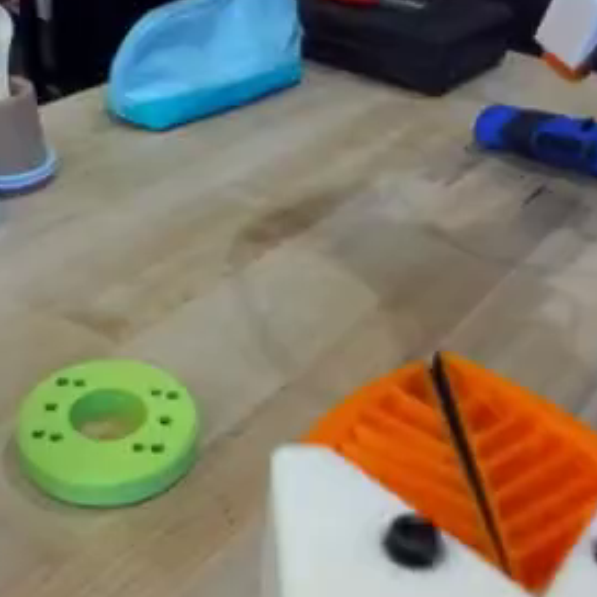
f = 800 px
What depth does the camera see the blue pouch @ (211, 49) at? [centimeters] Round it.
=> About 72 cm.
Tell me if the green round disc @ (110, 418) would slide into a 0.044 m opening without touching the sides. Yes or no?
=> no
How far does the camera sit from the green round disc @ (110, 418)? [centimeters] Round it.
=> Looks like 41 cm.
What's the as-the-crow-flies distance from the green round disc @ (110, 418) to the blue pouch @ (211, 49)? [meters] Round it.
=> Best guess: 0.44 m.
